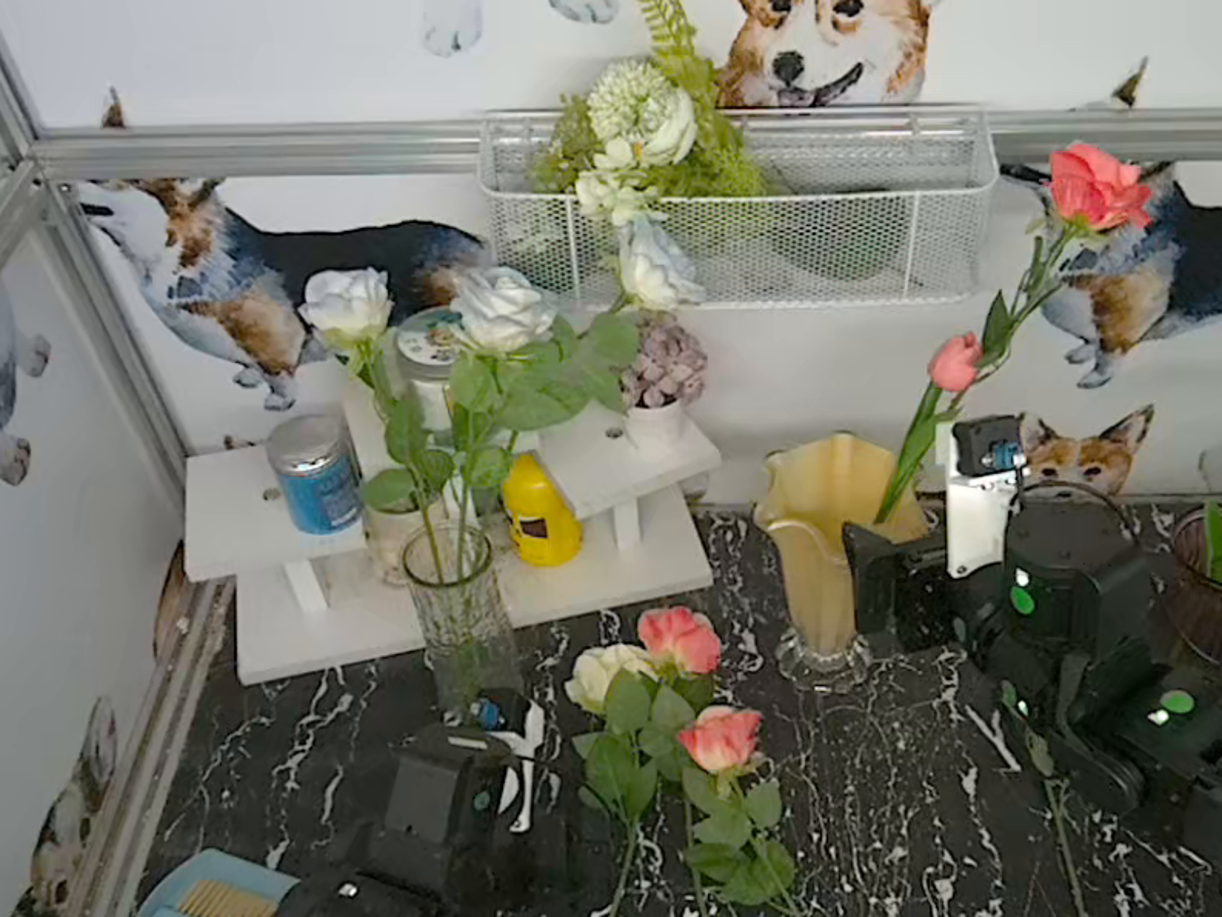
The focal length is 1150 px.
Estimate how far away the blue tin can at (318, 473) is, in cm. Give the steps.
Edge pixels: (300, 411), (335, 535)
Real span ≈ 11.0 cm
Span in the image = √((335 - 300)² + (535 - 411)²) = 129 px
Distance from the camera = focal length × real span / span in the image = 1150 × 11.0 / 129 = 98.1 cm
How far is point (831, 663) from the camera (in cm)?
107.6
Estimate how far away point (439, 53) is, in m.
0.91
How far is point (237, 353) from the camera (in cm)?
111.5
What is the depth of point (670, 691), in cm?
105.2
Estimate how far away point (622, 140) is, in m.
0.81
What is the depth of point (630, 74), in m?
0.82
